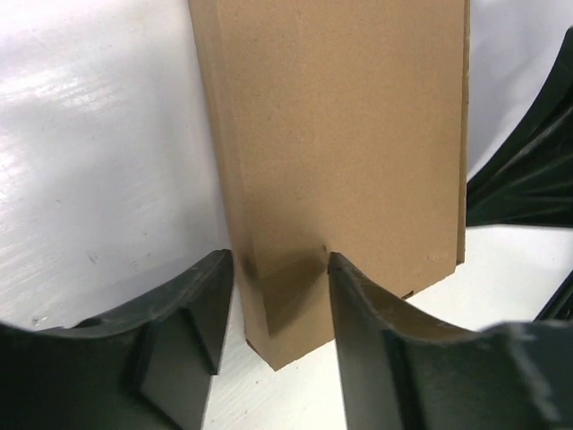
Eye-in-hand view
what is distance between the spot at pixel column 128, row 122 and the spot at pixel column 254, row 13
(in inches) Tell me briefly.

Best guess: 2.3 inches.

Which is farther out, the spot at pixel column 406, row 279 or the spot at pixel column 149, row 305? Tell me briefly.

Farther: the spot at pixel column 406, row 279

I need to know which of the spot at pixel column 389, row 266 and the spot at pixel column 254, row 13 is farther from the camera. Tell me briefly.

The spot at pixel column 389, row 266, I'd say.

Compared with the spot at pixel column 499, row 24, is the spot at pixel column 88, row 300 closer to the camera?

Yes.

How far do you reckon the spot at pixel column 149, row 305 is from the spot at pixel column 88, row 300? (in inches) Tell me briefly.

Roughly 2.5 inches.

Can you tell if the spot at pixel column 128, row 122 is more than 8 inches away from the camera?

No.

